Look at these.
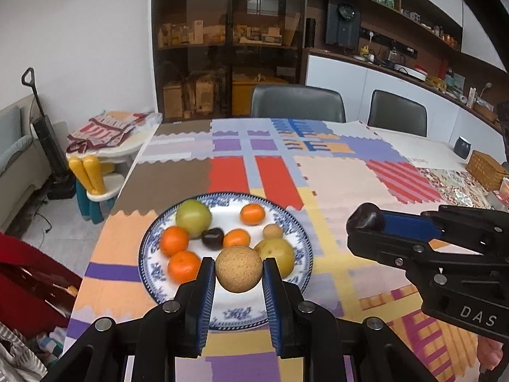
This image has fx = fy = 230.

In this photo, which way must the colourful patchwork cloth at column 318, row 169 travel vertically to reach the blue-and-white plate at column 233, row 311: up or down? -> down
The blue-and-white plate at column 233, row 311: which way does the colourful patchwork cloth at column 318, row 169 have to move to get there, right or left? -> left
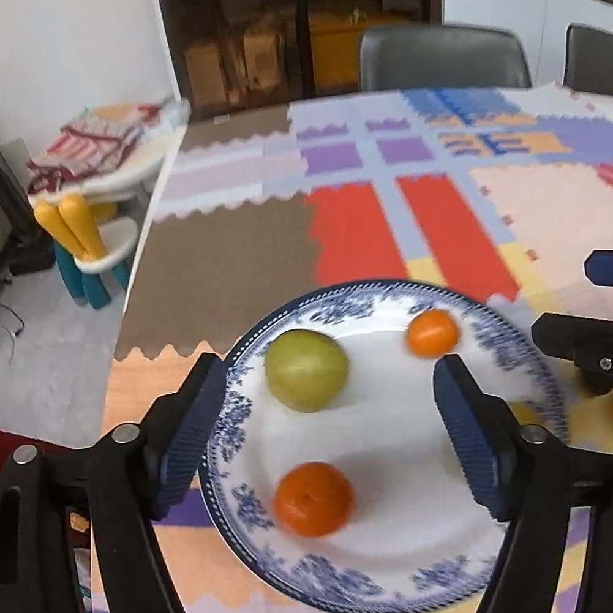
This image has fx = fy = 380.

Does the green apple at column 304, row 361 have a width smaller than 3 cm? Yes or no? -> No
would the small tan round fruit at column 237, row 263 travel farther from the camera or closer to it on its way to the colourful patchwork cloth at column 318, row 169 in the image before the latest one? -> farther
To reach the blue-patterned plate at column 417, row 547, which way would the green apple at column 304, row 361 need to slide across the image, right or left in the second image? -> right
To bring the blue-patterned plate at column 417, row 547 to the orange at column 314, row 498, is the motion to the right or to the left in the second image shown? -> left
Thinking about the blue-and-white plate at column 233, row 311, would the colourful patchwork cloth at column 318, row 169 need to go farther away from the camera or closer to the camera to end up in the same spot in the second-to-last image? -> closer
